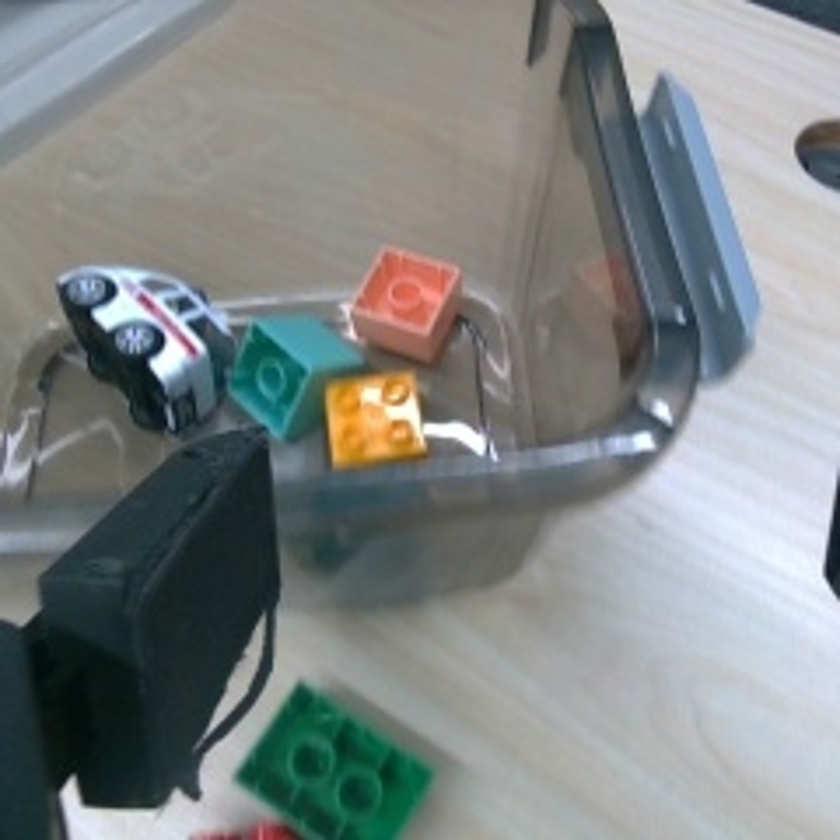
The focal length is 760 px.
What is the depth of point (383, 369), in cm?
29.1
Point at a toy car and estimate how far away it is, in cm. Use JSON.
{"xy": [145, 337], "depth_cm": 24.8}
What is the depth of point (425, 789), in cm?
20.7
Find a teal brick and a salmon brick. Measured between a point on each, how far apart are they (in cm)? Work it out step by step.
Teal brick: at (295, 372), depth ≈ 26.7 cm
Salmon brick: at (407, 302), depth ≈ 28.6 cm
Offset across the image ≈ 4.7 cm
Depth offset = 28.6 - 26.7 = 1.9 cm
Total distance = √(offset across the image² + depth offset²) = √(4.7² + 1.9²) = 5.1 cm
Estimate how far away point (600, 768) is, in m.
0.231
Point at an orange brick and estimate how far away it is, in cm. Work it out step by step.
Location: (376, 418)
Edges: (327, 426), (418, 413)
Size in the image = √((418 - 327)² + (426 - 413)²) = 92 px
Physical size ≈ 3.1 cm
Depth = focal length · physical size / size in the image = 760 · 3.1 / 92 = 25.6 cm
